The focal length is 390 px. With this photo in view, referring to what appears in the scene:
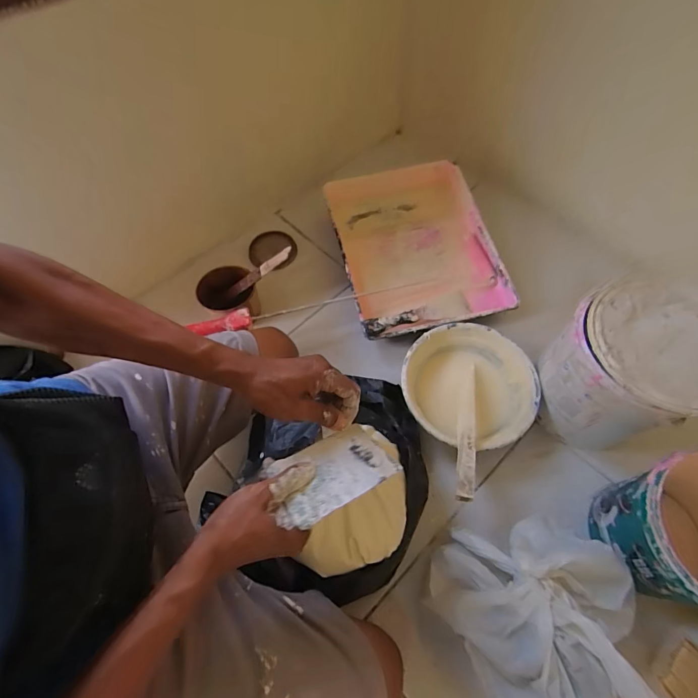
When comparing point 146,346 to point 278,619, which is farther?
point 278,619

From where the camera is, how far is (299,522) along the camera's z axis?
326 millimetres

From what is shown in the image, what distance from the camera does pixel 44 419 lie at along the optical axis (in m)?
0.304

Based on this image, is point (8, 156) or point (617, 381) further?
point (8, 156)

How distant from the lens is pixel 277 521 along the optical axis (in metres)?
0.325

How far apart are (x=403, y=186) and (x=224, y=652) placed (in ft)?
2.700

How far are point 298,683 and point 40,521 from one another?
10.59 inches

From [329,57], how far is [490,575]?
3.180ft

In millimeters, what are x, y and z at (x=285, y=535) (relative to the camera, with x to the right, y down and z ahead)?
(-52, 155, 326)

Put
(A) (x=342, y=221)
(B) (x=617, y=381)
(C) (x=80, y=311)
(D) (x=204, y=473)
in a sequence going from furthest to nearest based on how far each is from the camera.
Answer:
(A) (x=342, y=221) > (D) (x=204, y=473) > (B) (x=617, y=381) > (C) (x=80, y=311)

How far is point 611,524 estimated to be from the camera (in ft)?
1.652

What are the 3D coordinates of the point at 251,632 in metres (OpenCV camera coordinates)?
(-0.093, 0.269, 0.374)

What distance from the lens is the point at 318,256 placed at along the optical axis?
0.805 meters

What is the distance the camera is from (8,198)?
688mm

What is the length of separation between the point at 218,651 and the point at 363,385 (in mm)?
375

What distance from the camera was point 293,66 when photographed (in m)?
0.780

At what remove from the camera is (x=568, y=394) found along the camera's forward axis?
53.8cm

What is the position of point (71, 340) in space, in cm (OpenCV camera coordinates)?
(-22.9, -0.7, 32.4)

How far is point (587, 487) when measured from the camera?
59.1cm

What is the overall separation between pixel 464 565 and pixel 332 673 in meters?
0.194

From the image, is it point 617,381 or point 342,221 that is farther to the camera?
point 342,221

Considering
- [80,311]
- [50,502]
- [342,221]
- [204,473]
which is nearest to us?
[50,502]

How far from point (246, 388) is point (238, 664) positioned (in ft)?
0.794
